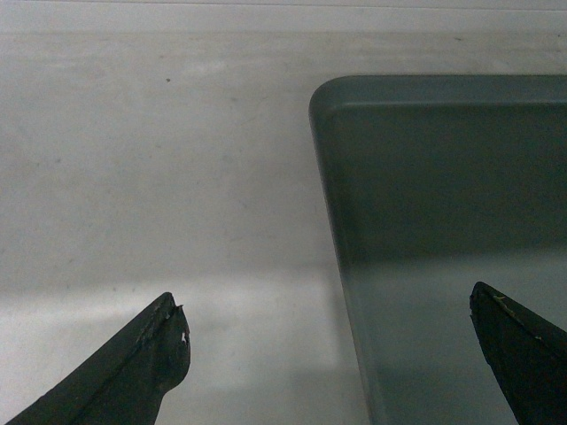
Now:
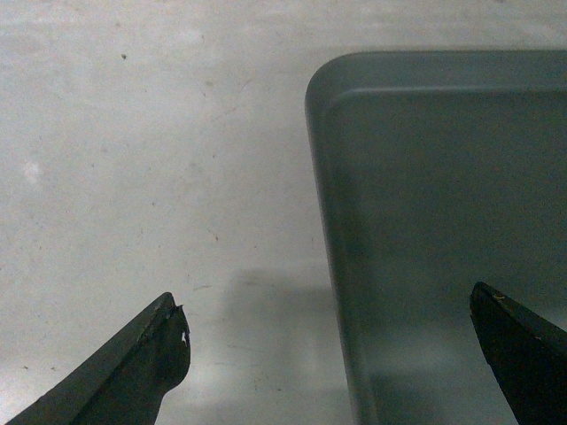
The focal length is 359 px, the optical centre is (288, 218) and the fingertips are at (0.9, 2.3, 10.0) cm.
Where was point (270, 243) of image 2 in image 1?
[285, 212]
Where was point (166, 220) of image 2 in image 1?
[205, 195]
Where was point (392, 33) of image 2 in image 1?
[373, 63]
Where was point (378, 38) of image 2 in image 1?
[363, 66]
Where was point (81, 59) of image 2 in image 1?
[135, 82]
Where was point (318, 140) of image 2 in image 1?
[320, 140]
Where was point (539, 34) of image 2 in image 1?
[488, 63]
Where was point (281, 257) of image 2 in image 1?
[293, 222]
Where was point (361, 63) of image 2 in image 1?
[350, 84]
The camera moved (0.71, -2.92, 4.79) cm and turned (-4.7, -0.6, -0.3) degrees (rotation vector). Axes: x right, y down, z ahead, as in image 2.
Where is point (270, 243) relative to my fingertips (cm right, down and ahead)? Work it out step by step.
Match in image 1: (285, 212)
Lens distortion: small
Corrected for the turn = (285, 212) rotated by (4.7, 0.6, 0.3) degrees = (289, 182)
Shift in y = 182 − 243 = -61 px
Pixels from centre = 182 − 218 = -36 px
Depth = (focal length × move down − pixels from centre × move ahead) / shift = (359 × (-2.92) − (-36) × 4.79) / (-61) = (-1048.28 − (-172.44)) / (-61) = -875.84 / (-61) = 14.4 cm
Right of the camera = (x − centre x) × depth / focal length = (270 − 288) × 14.4 / 359 = -0.7 cm
Down from the camera = (y − centre y) × depth / focal length = (243 − 218) × 14.4 / 359 = 1.0 cm
From the fingertips = (right, down, depth) − fingertips = (-0.7, 1.0, 14.4) − (0.9, 2.3, 10.0) = (-1.6, -1.3, 4.4) cm
Between the fingers? no
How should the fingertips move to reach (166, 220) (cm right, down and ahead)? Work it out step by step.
Match in image 1: (205, 195)
Lens distortion: small
Corrected for the turn = (205, 195) rotated by (4.7, 0.6, 0.3) degrees = (208, 165)
Shift in y = 165 − 220 = -55 px
Pixels from centre = 165 − 218 = -53 px
Depth = (focal length × move down − pixels from centre × move ahead) / shift = (359 × (-2.92) − (-53) × 4.79) / (-55) = (-1048.28 − (-253.87)) / (-55) = -794.41 / (-55) = 14.4 cm
Right of the camera = (x − centre x) × depth / focal length = (166 − 288) × 14.4 / 359 = -4.9 cm
Down from the camera = (y − centre y) × depth / focal length = (220 − 218) × 14.4 / 359 = 0.1 cm
From the fingertips = (right, down, depth) − fingertips = (-4.9, 0.1, 14.4) − (0.9, 2.3, 10.0) = (-5.8, -2.2, 4.4) cm
Between the fingers? no
